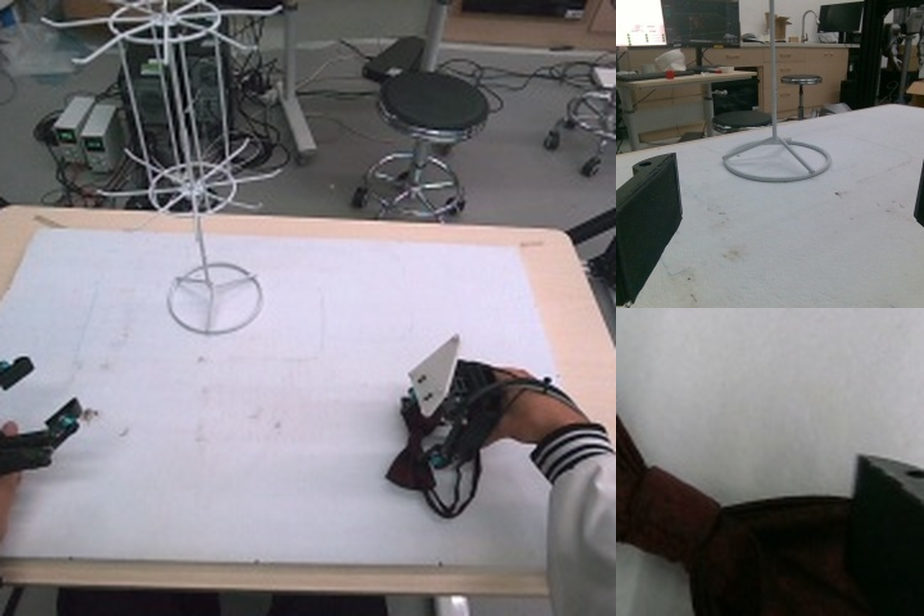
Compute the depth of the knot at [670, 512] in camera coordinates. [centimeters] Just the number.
9.2
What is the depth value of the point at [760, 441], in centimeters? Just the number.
12.3
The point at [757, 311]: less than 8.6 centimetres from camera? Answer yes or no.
no
